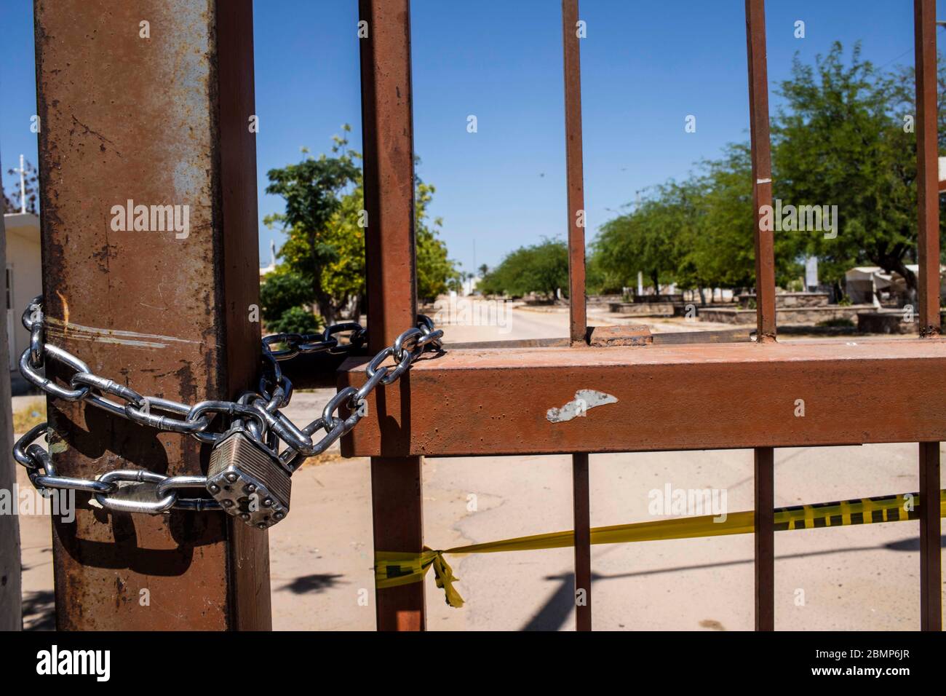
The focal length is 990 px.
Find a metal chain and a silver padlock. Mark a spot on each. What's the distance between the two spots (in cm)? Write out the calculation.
Metal chain: at (202, 414), depth ≈ 55.6 cm
Silver padlock: at (249, 481), depth ≈ 53.6 cm
Gap in the image plane ≈ 4.7 cm
Depth gap = 55.6 − 53.6 = 2.0 cm
Straight-line distance = √(gap in the image plane² + depth gap²) = √(4.7² + 2.0²) = 5.1 cm
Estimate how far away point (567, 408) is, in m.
0.64
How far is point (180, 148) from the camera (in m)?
0.58
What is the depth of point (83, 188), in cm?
57.5
